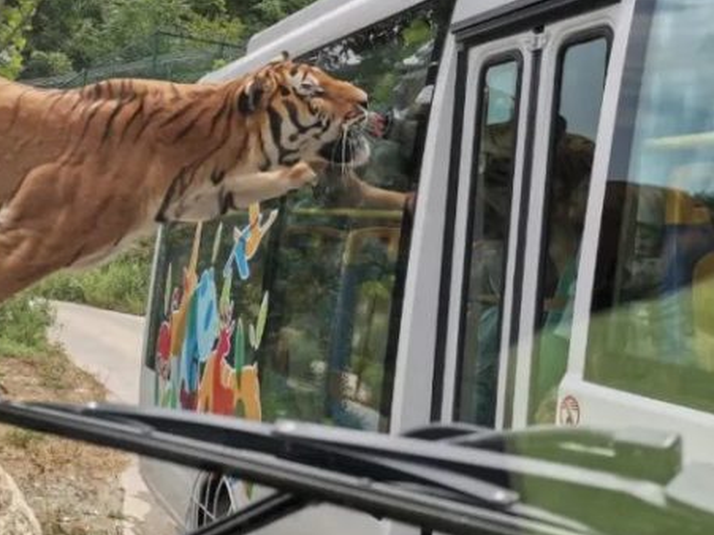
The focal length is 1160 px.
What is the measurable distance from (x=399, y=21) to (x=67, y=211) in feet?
2.87

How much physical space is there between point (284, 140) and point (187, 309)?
1.27 metres

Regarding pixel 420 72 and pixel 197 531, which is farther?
pixel 420 72

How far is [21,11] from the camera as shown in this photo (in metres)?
2.69

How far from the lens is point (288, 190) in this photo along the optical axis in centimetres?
257

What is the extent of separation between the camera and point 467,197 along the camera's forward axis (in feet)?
7.72

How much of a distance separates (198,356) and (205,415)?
223 centimetres

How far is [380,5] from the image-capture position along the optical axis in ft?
8.87

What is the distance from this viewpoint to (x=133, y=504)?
256 cm

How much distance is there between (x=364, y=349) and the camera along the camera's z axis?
8.49 ft

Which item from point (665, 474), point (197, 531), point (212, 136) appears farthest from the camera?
point (212, 136)

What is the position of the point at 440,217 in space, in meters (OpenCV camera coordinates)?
(0.17, -0.10, 2.38)

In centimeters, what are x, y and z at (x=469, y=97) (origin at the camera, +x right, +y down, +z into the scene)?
(23, -35, 239)

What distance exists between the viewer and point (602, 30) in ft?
6.77

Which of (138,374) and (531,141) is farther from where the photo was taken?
(138,374)

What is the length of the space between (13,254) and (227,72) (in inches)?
29.2

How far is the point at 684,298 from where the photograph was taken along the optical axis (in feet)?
5.90

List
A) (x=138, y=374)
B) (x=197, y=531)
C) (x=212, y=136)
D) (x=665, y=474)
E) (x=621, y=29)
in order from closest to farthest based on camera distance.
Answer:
1. (x=665, y=474)
2. (x=197, y=531)
3. (x=621, y=29)
4. (x=212, y=136)
5. (x=138, y=374)

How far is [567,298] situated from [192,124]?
0.85 m

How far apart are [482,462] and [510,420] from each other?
100cm

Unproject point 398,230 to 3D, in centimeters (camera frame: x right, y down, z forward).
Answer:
(9, -8, 246)

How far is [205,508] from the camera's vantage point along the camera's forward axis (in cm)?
231

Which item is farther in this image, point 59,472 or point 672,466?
point 59,472
